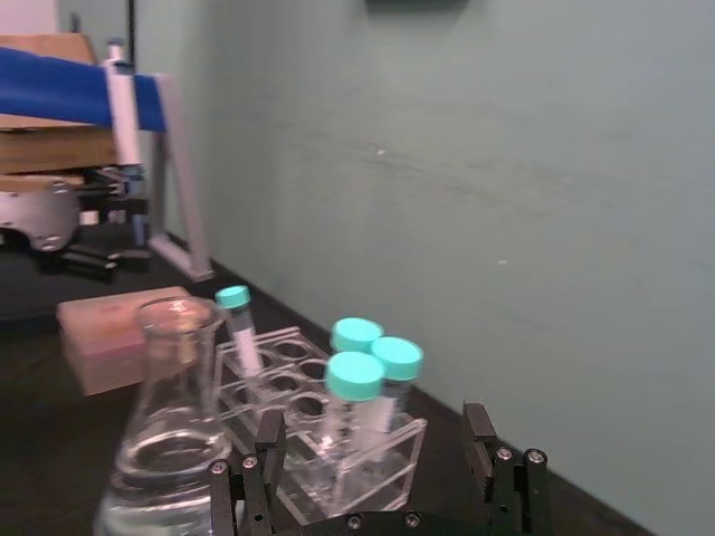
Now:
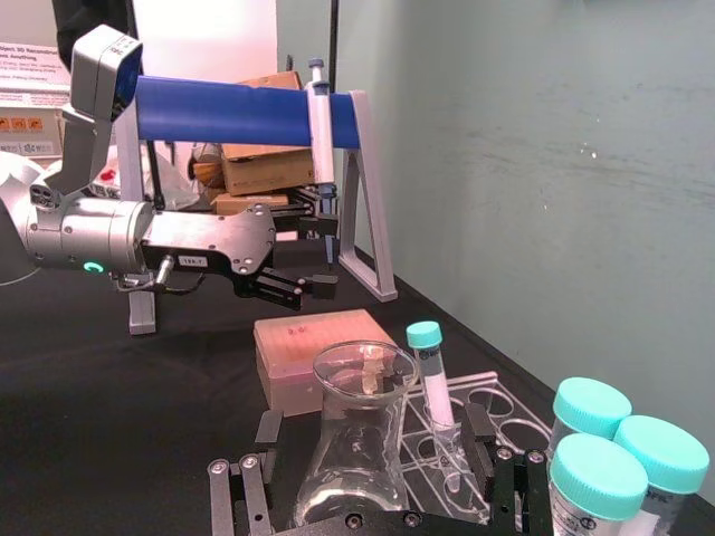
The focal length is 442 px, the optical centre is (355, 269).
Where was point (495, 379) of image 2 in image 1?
[298, 332]
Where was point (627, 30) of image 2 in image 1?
[401, 51]
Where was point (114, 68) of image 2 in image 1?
out of view
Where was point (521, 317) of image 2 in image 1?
[329, 293]
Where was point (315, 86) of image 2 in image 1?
[115, 65]
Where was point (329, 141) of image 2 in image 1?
[133, 122]
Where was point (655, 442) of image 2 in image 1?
[392, 351]
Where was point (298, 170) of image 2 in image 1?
[94, 149]
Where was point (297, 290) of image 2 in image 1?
[109, 265]
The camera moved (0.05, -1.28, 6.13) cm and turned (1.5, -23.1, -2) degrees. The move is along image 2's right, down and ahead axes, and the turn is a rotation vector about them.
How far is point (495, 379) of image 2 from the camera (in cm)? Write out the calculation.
Same point in image 1: (298, 332)
Lens distortion: small
Corrected for the turn = (298, 332) rotated by (-1.5, 23.1, 2) degrees = (477, 347)
Shift in y = 347 - 379 = -32 px
Pixels from centre = 347 - 269 = 78 px
Depth = (focal length × move down - pixels from centre × move ahead) / shift = (442 × (-1.28) - 78 × 6.13) / (-32) = (-565.76 - 478.14) / (-32) = -1043.9 / (-32) = 32.6 cm
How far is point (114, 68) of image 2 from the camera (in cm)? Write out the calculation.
Same point in image 1: out of view, so can't triangulate
Estimated depth ≈ 23.7 cm
